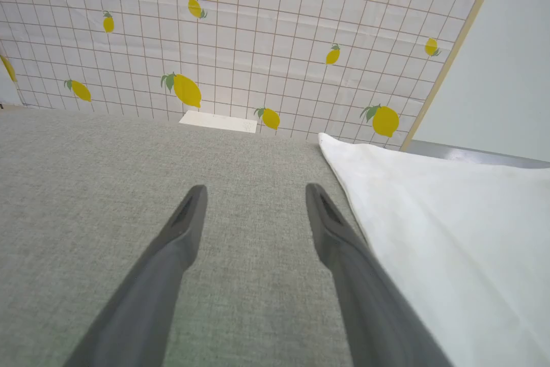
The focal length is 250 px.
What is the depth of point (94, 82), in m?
0.737
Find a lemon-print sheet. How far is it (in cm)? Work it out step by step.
Position in the image: (227, 56)
Endpoints: (17, 74), (439, 74)
Span in the image = 439 - 17 = 422 px
True span ≈ 120.1 cm
Depth = focal length * true span / span in the image = 250 * 120.1 / 422 = 71.1 cm
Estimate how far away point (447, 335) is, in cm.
10.2
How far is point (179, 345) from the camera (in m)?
0.094
